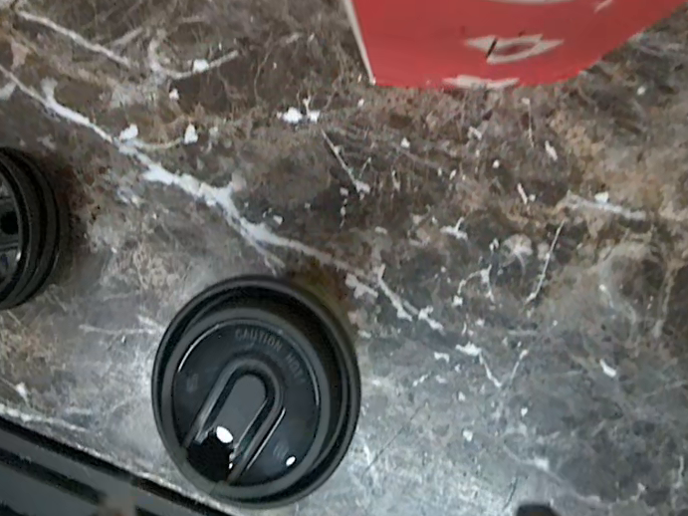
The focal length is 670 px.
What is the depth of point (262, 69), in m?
0.398
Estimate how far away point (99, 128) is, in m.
0.411
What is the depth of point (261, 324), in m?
0.270
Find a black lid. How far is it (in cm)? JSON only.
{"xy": [257, 375], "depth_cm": 26.8}
